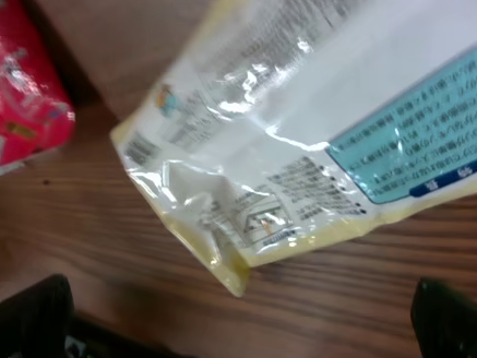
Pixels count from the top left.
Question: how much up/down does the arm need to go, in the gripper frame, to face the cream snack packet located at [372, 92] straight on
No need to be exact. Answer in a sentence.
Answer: The gripper's vertical error to the cream snack packet, expressed in its own frame, is 4 centimetres up.

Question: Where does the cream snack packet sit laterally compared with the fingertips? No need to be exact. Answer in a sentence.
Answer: Centering the tool tip on the cream snack packet calls for a sideways translation of 4 centimetres right.

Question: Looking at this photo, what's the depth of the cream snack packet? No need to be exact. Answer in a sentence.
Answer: The camera is separated from the cream snack packet by 12 centimetres.

